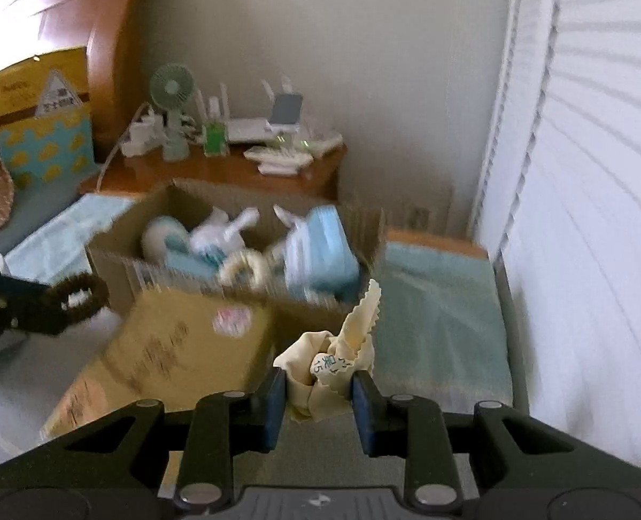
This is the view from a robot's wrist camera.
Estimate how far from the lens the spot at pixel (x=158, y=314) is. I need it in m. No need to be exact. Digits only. 0.23
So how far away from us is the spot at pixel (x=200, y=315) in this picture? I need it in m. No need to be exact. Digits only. 0.23
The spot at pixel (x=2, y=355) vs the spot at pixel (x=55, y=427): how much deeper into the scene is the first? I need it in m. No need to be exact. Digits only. 0.11
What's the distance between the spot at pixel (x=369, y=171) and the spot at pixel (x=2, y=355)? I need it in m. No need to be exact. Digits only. 0.88
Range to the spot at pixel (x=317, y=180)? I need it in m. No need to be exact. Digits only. 0.75
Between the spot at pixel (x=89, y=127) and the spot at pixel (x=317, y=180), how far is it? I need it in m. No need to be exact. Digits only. 0.58
